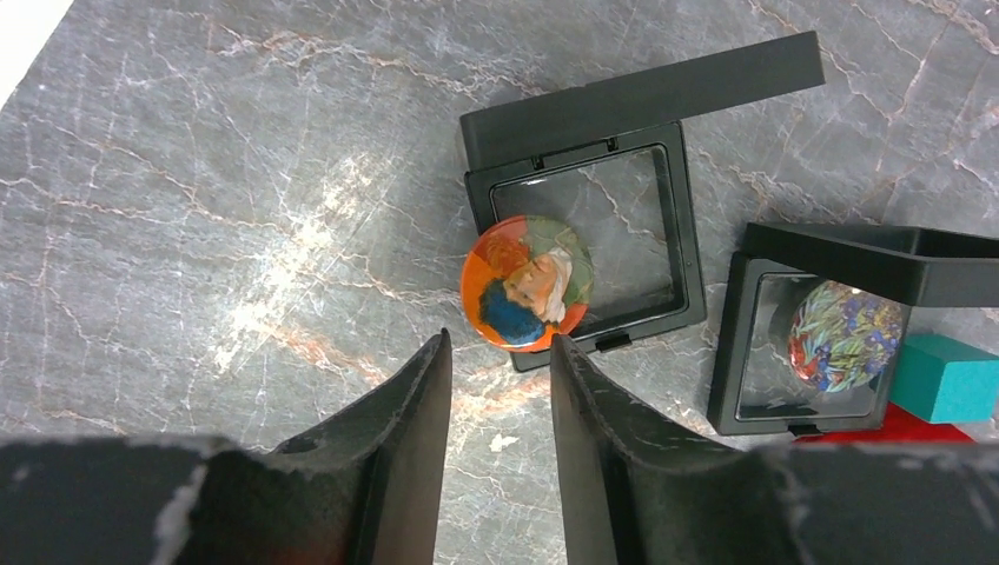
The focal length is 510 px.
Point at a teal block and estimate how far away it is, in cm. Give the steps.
Location: (948, 377)
Edge pixels: (934, 423), (958, 340)
Span in pixels = √((958 − 934)² + (423 − 340)²) = 86 px
True span ≈ 3.3 cm
Distance = focal length × true span / span in pixels = 510 × 3.3 / 86 = 19.6 cm
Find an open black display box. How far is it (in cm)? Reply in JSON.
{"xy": [613, 225], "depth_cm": 17.2}
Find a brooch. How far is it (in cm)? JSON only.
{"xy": [527, 283], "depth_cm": 14.4}
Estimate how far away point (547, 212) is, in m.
0.168
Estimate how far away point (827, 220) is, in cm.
18.3
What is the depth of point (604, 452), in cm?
7.2
